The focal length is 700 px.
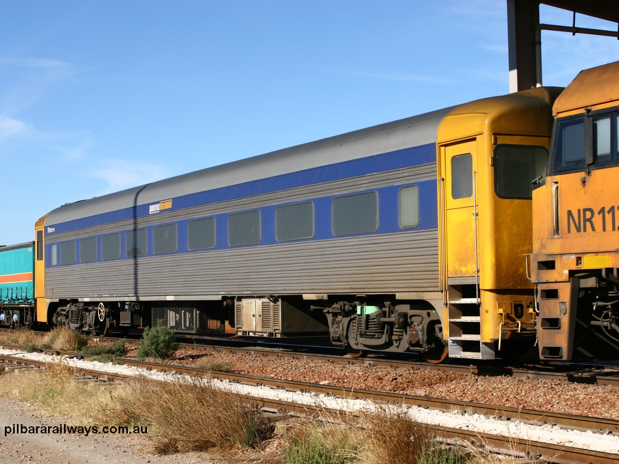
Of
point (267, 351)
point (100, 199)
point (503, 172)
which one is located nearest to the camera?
point (503, 172)

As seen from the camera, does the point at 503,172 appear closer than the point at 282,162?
Yes

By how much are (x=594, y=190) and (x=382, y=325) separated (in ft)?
15.4

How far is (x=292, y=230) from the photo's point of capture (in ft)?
43.0

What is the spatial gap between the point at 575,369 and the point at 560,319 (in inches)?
115

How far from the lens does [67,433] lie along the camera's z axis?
7774 millimetres

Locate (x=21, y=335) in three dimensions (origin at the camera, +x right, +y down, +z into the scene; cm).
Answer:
(-815, 294, 1967)

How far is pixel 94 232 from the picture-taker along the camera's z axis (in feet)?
65.3

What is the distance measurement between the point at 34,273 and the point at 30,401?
14.5 meters

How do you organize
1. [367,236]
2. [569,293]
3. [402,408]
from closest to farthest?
[402,408], [569,293], [367,236]

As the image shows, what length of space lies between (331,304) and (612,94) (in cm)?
682

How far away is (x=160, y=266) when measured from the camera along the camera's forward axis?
17.1 meters

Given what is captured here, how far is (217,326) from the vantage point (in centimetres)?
1696

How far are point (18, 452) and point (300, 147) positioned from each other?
316 inches

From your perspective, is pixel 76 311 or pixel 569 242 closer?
pixel 569 242

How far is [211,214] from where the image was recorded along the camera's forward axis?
15.4 metres

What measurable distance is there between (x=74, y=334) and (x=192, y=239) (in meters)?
4.12

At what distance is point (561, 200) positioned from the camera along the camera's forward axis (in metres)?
8.30

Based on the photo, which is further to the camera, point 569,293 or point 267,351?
point 267,351

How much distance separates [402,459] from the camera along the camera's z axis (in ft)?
17.6

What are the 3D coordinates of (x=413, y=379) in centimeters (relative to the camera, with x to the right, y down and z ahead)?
(153, 217, 1024)

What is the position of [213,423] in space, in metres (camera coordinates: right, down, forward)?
(-0.95, 1.90, 6.89)

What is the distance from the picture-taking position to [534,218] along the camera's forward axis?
8.67 meters
